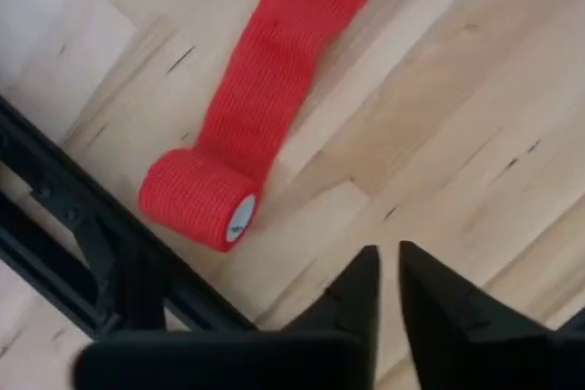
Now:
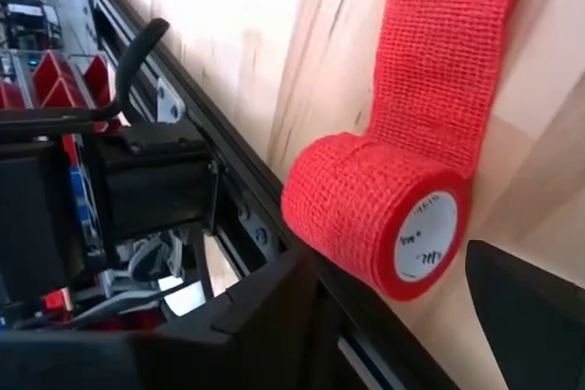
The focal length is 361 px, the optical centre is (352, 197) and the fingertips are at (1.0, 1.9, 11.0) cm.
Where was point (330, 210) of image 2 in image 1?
[190, 199]
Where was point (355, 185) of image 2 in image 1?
[209, 187]
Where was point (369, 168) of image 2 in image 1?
[217, 178]
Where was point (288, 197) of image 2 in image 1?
[149, 187]
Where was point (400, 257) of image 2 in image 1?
[229, 228]
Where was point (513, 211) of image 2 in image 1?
[280, 209]
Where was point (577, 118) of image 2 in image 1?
[312, 170]
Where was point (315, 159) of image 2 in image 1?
[175, 166]
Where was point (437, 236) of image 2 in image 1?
[243, 217]
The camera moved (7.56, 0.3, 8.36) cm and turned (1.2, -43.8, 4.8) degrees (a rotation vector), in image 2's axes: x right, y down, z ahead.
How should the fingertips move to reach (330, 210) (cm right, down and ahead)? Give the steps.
Same point in image 1: (190, 199)
Lens distortion: small
Without the rotation = (190, 199) rotated by (-1.2, 43.8, -4.8) degrees = (482, 208)
Disparity in x = 482 − 330 = 152 px
Pixels from centre = 482 − 352 = 130 px
Depth = (focal length × move right − pixels from centre × move ahead) ÷ disparity = (361 × 7.56 − 130 × 8.36) ÷ 152 = (2729.16 − 1086.8) ÷ 152 = 1642.36 ÷ 152 = 10.8 cm
Right of the camera = (x − centre x) × depth ÷ focal length = (330 − 352) × 10.8 ÷ 361 = -0.7 cm
Down from the camera = (y − centre y) × depth ÷ focal length = (210 − 197) × 10.8 ÷ 361 = 0.4 cm
From the fingertips = (right, down, depth) − fingertips = (-0.7, 0.4, 10.8) − (1.0, 1.9, 11.0) = (-1.7, -1.5, -0.2) cm
Would the fingertips close on that exact spot? maybe
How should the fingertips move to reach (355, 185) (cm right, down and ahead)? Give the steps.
Same point in image 1: (209, 187)
Lens distortion: small
Without the rotation = (209, 187) rotated by (-1.2, 43.8, -4.8) degrees = (499, 195)
Disparity in x = 499 − 355 = 144 px
Pixels from centre = 499 − 352 = 147 px
Depth = (focal length × move right − pixels from centre × move ahead) ÷ disparity = (361 × 7.56 − 147 × 8.36) ÷ 144 = (2729.16 − 1228.92) ÷ 144 = 1500.24 ÷ 144 = 10.4 cm
Right of the camera = (x − centre x) × depth ÷ focal length = (355 − 352) × 10.4 ÷ 361 = 0.1 cm
Down from the camera = (y − centre y) × depth ÷ focal length = (185 − 197) × 10.4 ÷ 361 = -0.3 cm
From the fingertips = (right, down, depth) − fingertips = (0.1, -0.3, 10.4) − (1.0, 1.9, 11.0) = (-0.9, -2.2, -0.6) cm
Would the fingertips close on that exact spot? no
